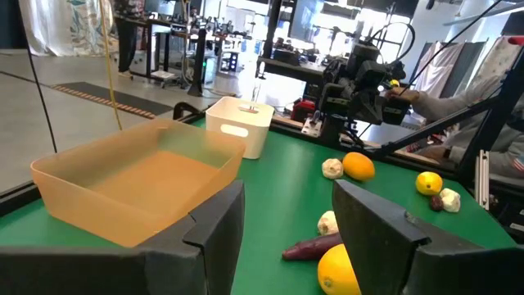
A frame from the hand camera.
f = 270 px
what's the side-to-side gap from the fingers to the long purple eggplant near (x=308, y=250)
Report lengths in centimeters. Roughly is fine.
right by 4 centimeters

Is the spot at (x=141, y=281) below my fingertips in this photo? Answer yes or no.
yes

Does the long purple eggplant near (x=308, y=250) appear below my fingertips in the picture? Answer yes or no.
yes

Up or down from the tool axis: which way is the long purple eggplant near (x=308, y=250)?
down

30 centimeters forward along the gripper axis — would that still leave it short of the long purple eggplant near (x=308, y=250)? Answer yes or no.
no

